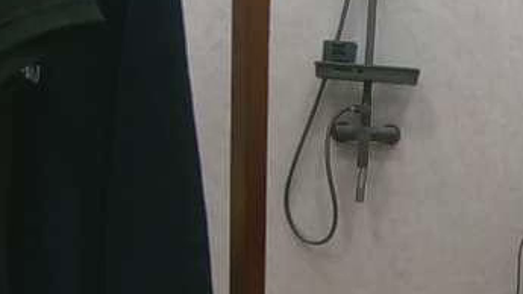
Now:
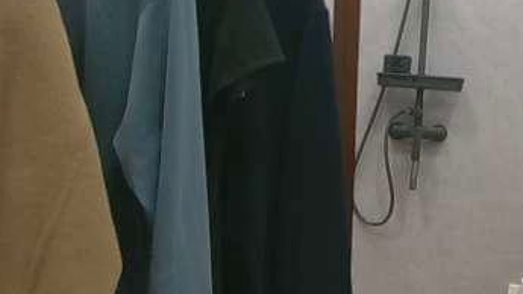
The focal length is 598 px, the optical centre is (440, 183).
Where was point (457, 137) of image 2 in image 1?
[411, 139]
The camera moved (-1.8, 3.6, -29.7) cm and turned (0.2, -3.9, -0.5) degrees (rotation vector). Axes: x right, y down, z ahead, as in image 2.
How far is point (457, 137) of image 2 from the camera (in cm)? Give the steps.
Match in image 1: (411, 139)
Lens distortion: small
Without the rotation = (411, 139) rotated by (-0.2, 3.9, 0.5) degrees = (452, 141)
Disparity in x = 452 - 457 = -5 px, too small to triangulate
Estimated depth ~ 196.3 cm
